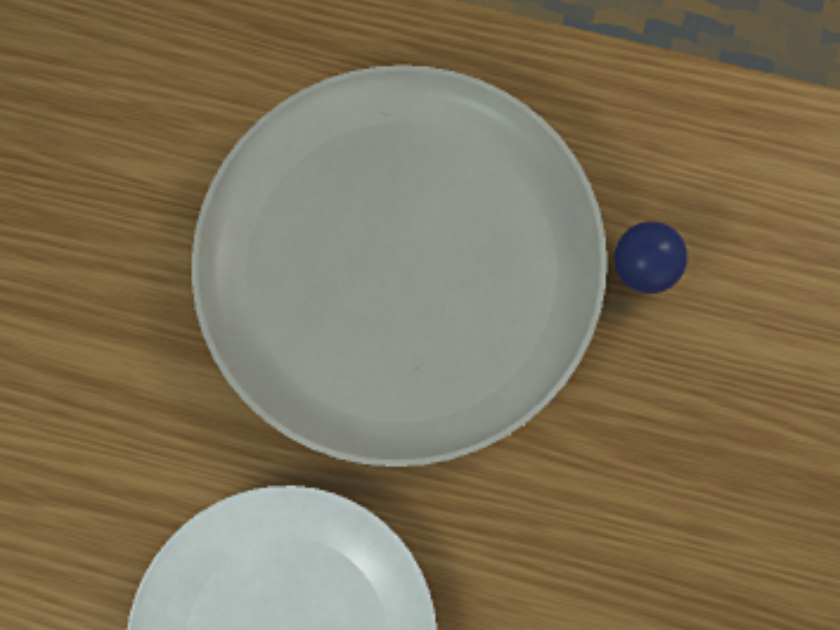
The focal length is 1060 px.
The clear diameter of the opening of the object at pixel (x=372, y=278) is 22.0 cm.
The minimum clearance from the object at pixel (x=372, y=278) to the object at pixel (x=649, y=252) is 0.5 cm.
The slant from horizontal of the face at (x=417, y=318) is 0°.
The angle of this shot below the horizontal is 76°.
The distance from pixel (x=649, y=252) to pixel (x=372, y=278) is 15.4 cm.
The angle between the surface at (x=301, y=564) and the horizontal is 0°.
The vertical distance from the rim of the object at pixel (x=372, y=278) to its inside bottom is 2.0 cm.
